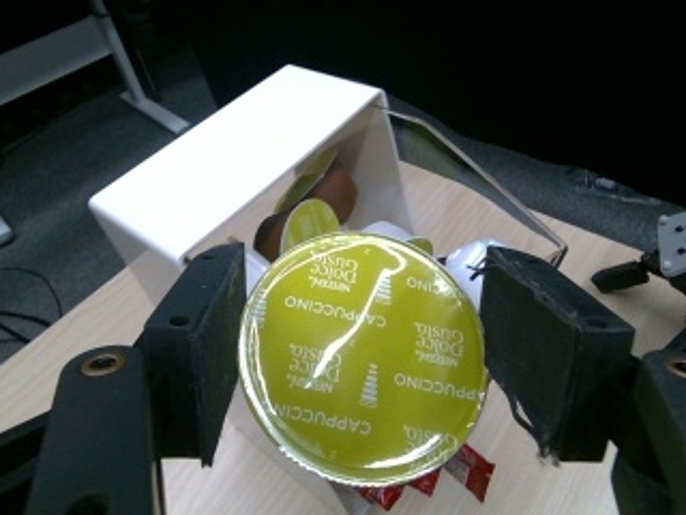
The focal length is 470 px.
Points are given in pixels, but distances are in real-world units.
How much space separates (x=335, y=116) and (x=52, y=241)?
1643 mm

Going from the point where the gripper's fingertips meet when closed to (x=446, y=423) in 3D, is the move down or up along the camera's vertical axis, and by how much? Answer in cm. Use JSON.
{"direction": "down", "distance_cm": 2.5}

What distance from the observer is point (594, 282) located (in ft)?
1.44

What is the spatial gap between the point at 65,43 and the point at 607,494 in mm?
2161

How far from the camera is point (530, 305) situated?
8.3 centimetres

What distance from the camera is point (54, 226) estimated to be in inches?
62.61

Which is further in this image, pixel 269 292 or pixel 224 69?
pixel 224 69

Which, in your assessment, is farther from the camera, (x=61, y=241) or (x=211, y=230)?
(x=61, y=241)

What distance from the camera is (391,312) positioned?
98 mm

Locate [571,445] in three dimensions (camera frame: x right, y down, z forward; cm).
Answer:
(3.7, 3.0, 7.6)

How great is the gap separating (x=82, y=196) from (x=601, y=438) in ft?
6.29

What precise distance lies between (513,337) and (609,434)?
22mm

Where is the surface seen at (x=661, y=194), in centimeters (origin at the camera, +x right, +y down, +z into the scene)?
(85.6, -17.0, 127.5)

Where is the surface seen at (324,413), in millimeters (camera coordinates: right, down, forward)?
(-4, 30, 91)

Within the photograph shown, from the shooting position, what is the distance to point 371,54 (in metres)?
1.50

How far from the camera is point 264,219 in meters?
0.23

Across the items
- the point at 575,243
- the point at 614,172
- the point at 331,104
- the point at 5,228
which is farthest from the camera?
the point at 5,228

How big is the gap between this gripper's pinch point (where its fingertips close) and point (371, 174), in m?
0.17

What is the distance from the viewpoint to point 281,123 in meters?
0.23

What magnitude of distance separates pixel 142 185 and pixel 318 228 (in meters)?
0.09

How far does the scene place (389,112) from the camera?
9.62 inches

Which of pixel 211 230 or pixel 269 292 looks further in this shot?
pixel 211 230

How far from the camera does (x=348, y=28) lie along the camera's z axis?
4.857 ft

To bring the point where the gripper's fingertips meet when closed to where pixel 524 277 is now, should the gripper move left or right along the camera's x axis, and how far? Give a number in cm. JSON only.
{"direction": "right", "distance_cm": 2.8}

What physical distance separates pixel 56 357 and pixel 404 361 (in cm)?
46.6

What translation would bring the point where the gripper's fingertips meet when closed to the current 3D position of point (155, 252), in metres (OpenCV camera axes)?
(-0.079, -0.010, 0.067)

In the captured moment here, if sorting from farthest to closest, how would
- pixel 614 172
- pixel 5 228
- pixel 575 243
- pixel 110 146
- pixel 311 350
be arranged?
pixel 110 146 → pixel 5 228 → pixel 614 172 → pixel 575 243 → pixel 311 350
